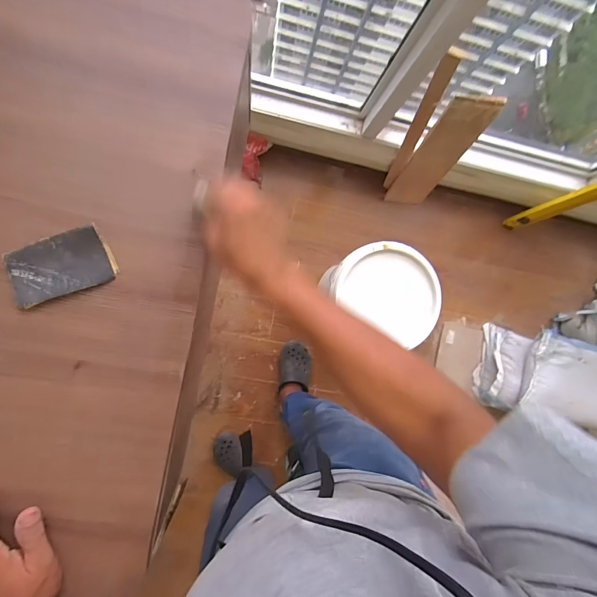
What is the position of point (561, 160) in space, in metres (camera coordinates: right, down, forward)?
(0.846, -0.447, 1.165)

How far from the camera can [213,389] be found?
50.31 inches

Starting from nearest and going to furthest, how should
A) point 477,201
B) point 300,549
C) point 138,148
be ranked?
point 300,549 → point 138,148 → point 477,201

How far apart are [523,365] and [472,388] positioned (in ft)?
0.669

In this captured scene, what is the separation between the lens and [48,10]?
43.5 centimetres

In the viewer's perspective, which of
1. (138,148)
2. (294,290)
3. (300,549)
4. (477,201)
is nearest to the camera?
(300,549)

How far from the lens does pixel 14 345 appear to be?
16.85 inches

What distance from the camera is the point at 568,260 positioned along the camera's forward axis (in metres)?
1.407

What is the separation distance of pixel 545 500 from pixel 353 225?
1.209m

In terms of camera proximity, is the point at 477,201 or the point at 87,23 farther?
the point at 477,201

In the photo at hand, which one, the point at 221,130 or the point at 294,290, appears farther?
the point at 221,130

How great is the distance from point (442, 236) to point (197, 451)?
118.1 cm

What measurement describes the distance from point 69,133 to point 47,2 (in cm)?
15.6

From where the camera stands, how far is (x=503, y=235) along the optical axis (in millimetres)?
1369

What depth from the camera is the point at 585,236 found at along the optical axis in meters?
1.393

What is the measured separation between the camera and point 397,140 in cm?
108.3

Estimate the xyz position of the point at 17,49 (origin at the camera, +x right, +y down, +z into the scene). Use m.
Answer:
(-0.338, -0.299, 0.432)

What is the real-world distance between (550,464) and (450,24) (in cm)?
73.2

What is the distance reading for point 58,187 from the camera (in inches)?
17.55

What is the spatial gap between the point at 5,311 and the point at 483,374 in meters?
1.427

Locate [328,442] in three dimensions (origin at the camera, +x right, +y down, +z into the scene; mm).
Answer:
(55, 260, 663)

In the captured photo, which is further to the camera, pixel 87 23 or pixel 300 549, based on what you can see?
pixel 87 23

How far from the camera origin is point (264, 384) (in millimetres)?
1309
